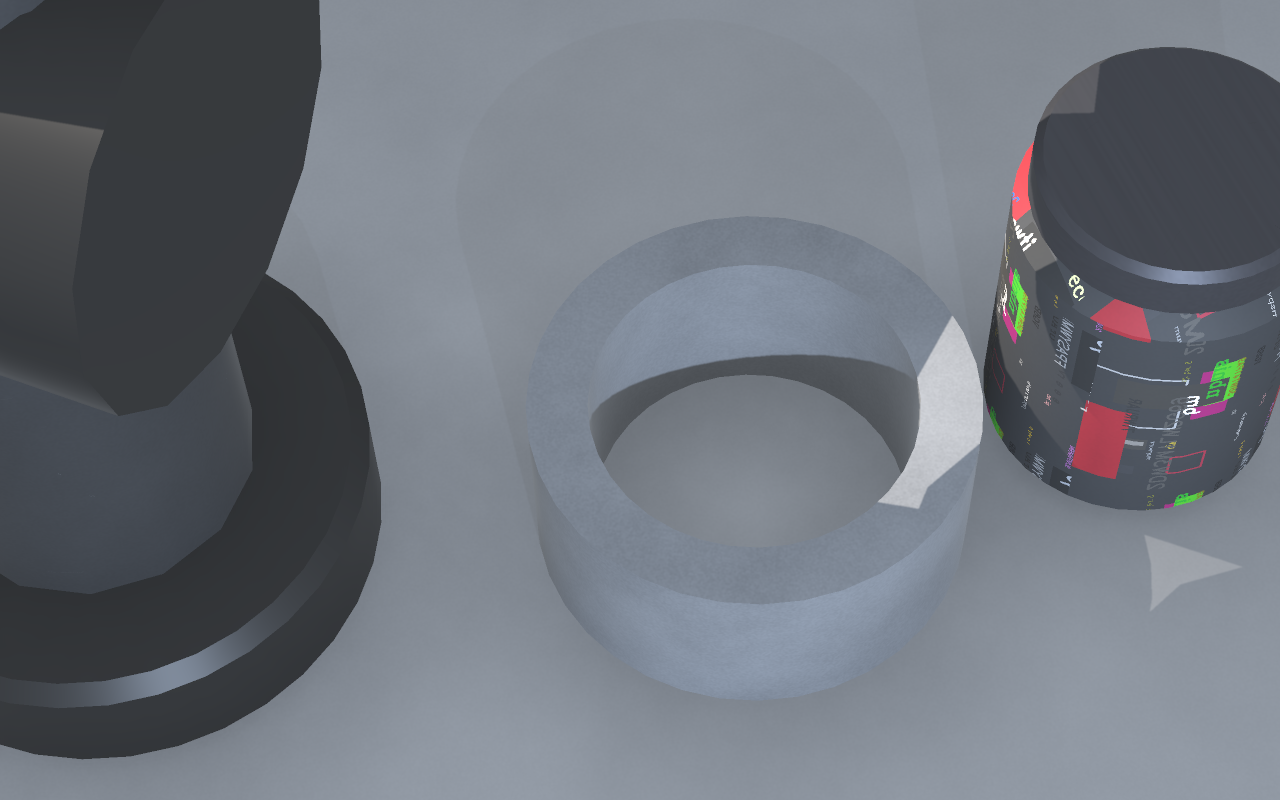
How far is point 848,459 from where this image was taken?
2.169 feet

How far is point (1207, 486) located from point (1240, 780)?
72 mm

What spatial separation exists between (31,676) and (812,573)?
0.174m

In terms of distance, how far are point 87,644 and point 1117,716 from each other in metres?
0.235

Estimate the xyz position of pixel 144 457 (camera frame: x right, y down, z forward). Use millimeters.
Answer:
(-105, 12, 571)

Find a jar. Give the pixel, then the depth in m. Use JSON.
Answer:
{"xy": [1142, 281], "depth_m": 0.572}

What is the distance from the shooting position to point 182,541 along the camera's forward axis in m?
0.605

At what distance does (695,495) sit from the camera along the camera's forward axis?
2.154 feet

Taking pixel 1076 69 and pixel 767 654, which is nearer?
pixel 767 654

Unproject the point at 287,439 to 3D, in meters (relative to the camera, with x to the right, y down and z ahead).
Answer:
(-0.082, 0.009, 0.626)

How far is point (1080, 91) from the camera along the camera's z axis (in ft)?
1.951

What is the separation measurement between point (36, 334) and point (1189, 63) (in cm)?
26.7

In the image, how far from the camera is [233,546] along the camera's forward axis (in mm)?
611

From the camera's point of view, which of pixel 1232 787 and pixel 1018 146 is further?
pixel 1018 146

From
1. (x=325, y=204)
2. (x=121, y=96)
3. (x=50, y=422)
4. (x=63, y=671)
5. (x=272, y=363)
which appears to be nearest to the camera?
(x=121, y=96)

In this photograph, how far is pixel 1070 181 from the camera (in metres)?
0.582

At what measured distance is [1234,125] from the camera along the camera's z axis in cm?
58.9

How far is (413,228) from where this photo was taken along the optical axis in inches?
27.59
